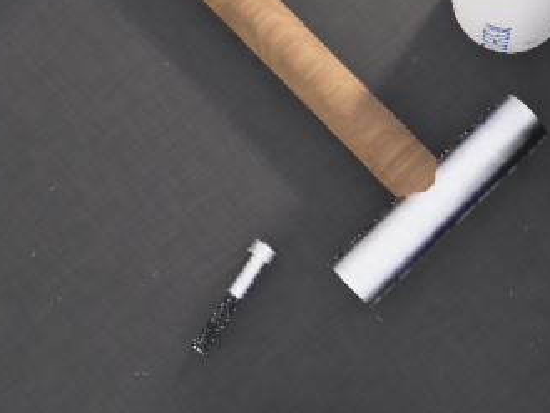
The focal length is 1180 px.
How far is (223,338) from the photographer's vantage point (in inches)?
21.16

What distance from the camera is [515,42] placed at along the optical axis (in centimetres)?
51.6

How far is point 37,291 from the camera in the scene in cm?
55.2

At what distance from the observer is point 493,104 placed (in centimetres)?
53.5

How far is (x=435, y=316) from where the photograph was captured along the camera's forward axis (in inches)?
20.68
